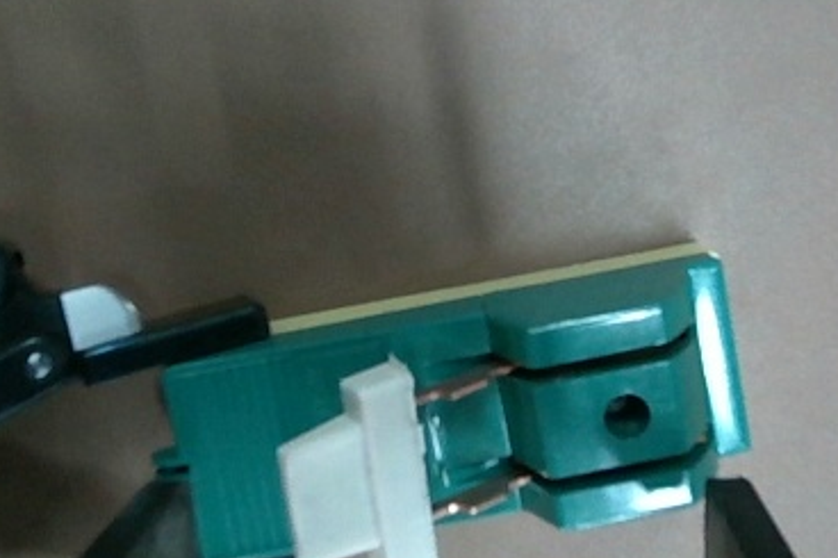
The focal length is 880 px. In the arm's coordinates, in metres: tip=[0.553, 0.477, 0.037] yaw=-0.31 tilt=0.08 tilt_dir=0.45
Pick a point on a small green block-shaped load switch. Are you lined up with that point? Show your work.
Small green block-shaped load switch: pixel (577, 390)
Going straight down, the gripper lands at: (446, 501)
Gap right in the image ≈ 0.026 m
Gap up in the image ≈ 0.022 m
Image right, in the arm's axes = (cos(yaw), sin(yaw)) = (cos(-0.31), sin(-0.31)) = (0.952, -0.305)
Image up, in the arm's axes = (-sin(yaw), cos(yaw)) = (0.305, 0.952)
Move = gap right · image right + gap up · image up = 0.026 · (0.952, -0.305) + 0.022 · (0.305, 0.952) = (0.031, 0.013) m
Goal = tip + move = (0.553, 0.477) + (0.031, 0.013) = (0.584, 0.490) m
Distance to move = √(0.031² + 0.013²) = 0.034 m
Lined up (within 0.02 m)? 0.034 ≥ 0.02, so no
